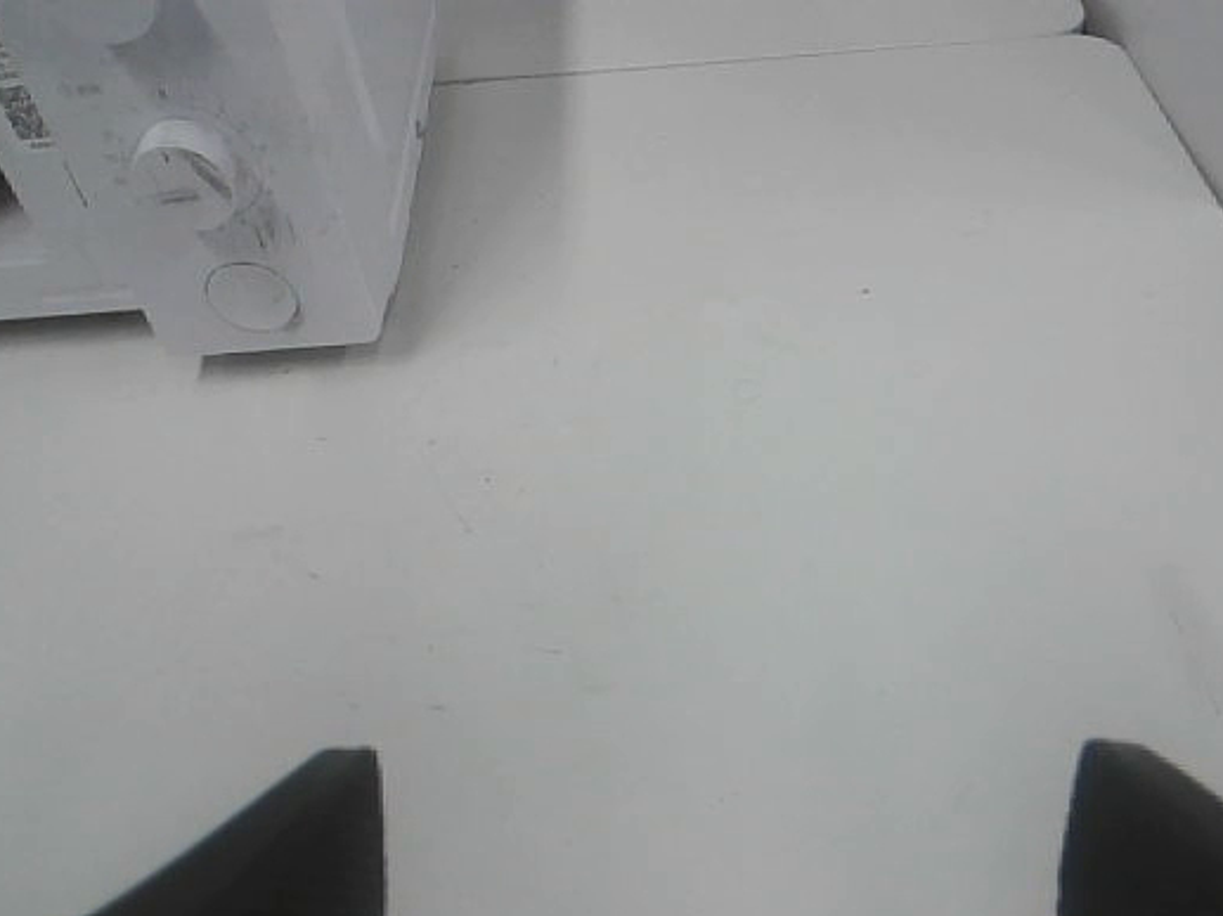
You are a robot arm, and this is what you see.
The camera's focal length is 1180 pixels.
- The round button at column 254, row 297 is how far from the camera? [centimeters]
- It's roughly 49.3 cm from the lens.
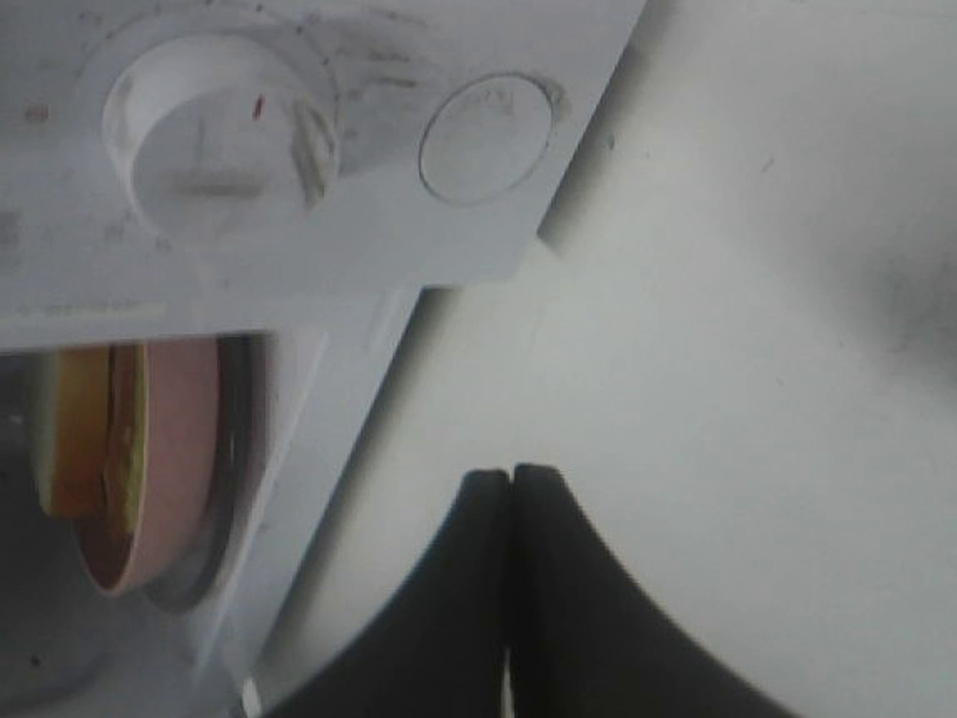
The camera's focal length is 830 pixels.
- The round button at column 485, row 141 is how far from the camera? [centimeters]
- It's roughly 19.1 cm from the lens.
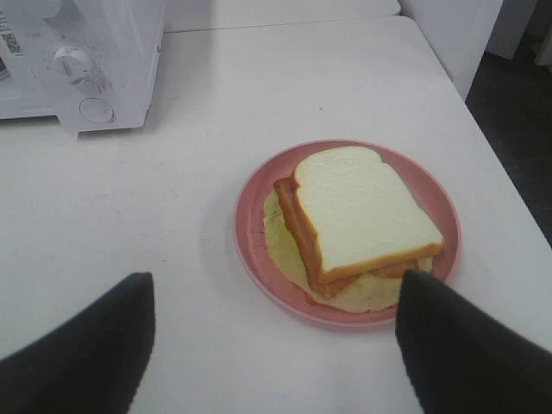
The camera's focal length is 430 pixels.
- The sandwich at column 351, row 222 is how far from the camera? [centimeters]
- It's roughly 37.2 cm from the lens.
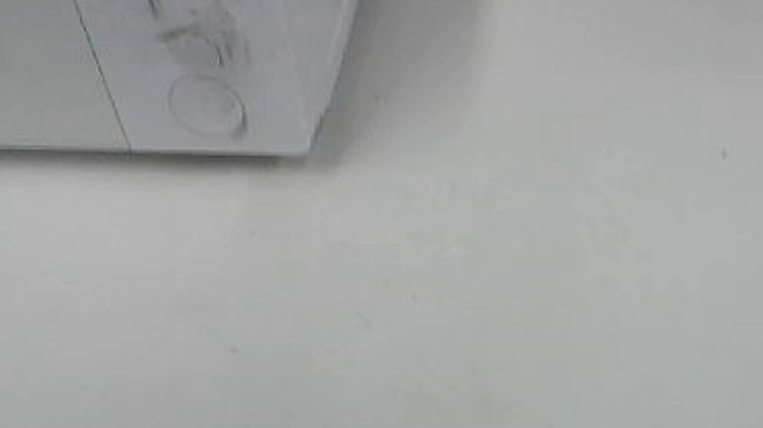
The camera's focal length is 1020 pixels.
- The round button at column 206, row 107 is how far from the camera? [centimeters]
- It's roughly 50.6 cm from the lens.
